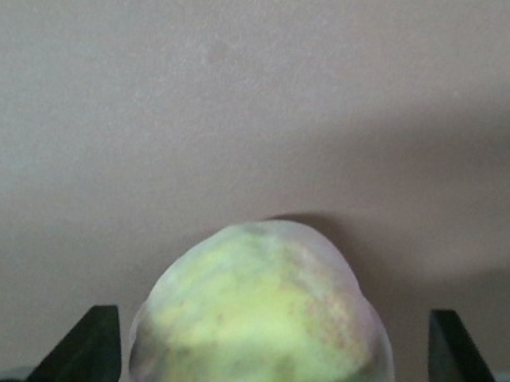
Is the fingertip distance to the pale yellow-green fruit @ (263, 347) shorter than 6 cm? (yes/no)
yes
